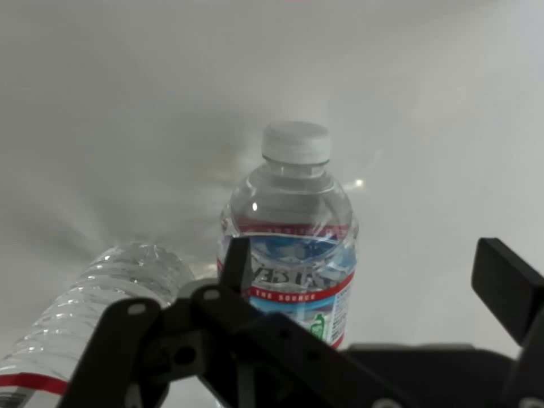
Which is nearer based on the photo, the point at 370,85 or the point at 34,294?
the point at 370,85

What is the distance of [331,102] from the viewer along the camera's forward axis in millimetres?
194

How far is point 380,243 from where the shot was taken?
0.732ft

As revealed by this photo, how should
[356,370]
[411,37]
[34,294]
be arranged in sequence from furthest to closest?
[34,294]
[411,37]
[356,370]

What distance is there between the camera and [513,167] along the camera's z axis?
0.200 metres

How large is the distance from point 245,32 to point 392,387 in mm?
158

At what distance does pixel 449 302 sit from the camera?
235mm

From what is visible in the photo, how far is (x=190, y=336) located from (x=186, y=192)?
11.7 centimetres

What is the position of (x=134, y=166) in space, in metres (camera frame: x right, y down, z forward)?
(-0.070, -0.019, 0.215)

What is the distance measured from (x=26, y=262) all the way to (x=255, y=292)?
156 mm

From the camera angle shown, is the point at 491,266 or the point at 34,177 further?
the point at 34,177

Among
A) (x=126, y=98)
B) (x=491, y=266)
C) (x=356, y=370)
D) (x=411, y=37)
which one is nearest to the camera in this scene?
(x=356, y=370)

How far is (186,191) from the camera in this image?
219 millimetres

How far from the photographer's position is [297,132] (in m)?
0.196

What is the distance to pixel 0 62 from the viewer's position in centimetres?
19.8

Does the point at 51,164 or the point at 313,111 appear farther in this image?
the point at 51,164

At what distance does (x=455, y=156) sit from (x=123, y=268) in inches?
6.85

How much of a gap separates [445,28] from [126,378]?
0.178 metres

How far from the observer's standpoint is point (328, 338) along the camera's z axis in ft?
0.579

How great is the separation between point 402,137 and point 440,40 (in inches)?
1.78

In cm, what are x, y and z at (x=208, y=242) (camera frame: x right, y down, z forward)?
(-3.5, 2.1, 23.2)

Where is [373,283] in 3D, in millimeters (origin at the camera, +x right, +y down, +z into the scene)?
(57, 45, 233)

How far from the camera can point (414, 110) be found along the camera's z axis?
19.3cm
